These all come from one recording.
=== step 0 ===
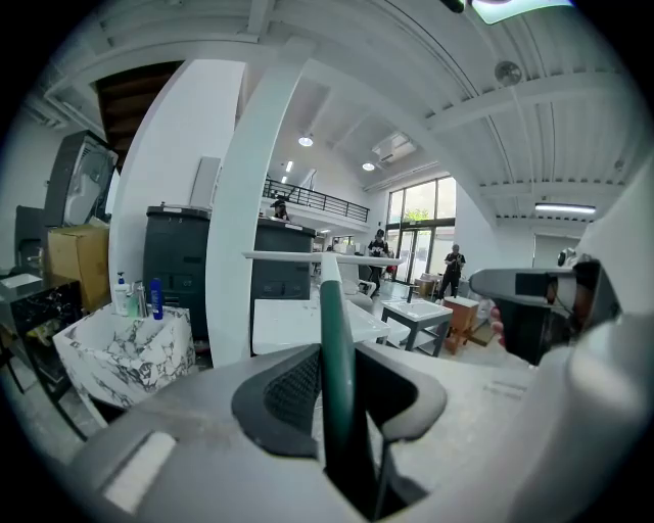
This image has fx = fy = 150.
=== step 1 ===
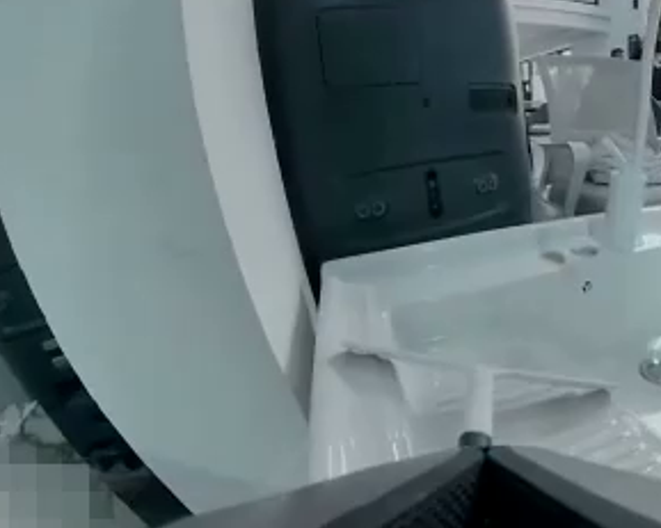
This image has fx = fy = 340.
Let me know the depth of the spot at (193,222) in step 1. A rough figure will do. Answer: 27 centimeters.
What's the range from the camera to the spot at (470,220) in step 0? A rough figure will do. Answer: 354 centimeters.
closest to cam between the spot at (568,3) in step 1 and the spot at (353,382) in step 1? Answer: The spot at (353,382) in step 1.
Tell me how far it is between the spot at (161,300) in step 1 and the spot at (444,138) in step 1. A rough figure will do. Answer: 47 centimeters.
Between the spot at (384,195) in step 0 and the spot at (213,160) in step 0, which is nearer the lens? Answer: The spot at (213,160) in step 0.
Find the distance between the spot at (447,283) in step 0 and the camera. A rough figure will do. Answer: 341 centimeters.
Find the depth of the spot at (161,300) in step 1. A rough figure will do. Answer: 29 centimeters.
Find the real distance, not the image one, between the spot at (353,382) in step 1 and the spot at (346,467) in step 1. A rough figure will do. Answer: 8 centimeters.
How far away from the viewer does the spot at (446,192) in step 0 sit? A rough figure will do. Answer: 451 centimeters.
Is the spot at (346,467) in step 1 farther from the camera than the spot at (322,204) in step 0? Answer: No.
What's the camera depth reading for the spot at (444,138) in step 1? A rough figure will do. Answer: 54 centimeters.
